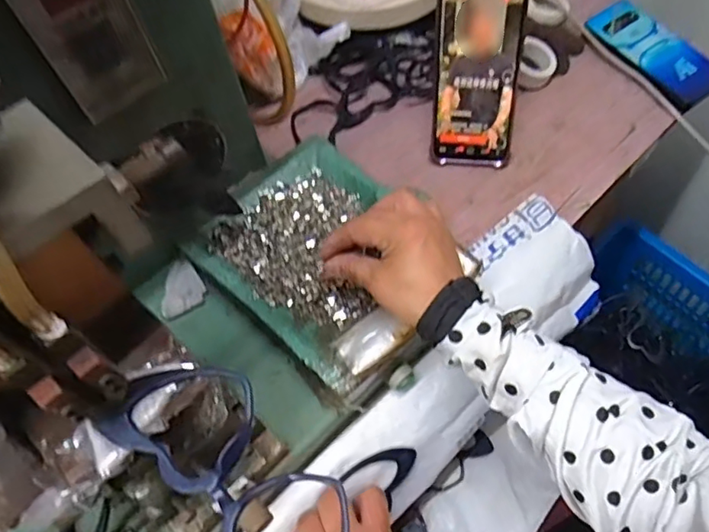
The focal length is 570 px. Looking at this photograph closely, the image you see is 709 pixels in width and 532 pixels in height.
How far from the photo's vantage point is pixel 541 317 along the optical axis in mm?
515

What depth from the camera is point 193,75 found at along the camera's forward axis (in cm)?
40.4

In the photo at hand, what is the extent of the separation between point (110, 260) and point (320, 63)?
0.456 m

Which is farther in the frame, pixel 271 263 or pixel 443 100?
pixel 443 100

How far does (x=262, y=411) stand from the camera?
0.430m

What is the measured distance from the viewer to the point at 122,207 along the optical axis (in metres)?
0.245

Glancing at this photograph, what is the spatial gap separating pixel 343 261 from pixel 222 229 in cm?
11.4

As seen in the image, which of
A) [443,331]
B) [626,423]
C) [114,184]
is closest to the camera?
[114,184]

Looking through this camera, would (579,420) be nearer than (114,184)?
No

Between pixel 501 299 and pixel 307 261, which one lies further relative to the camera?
pixel 501 299

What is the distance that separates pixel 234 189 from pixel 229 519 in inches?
12.13

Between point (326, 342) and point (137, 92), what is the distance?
0.199m

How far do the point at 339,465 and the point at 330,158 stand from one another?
0.835 feet

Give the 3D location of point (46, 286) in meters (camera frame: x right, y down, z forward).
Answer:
(-0.115, 0.009, 0.238)

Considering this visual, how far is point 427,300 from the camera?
377 millimetres

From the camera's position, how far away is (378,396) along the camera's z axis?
461 mm

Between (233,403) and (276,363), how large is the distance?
6.8 cm

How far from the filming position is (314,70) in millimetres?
653

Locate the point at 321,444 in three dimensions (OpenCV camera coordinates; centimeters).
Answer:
(-2.2, 13.1, 42.1)

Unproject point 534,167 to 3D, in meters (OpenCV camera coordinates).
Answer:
(0.186, -0.101, 0.576)

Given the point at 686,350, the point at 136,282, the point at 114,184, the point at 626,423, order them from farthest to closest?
the point at 686,350 → the point at 136,282 → the point at 626,423 → the point at 114,184

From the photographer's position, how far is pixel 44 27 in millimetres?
316

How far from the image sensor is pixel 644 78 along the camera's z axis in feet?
1.993
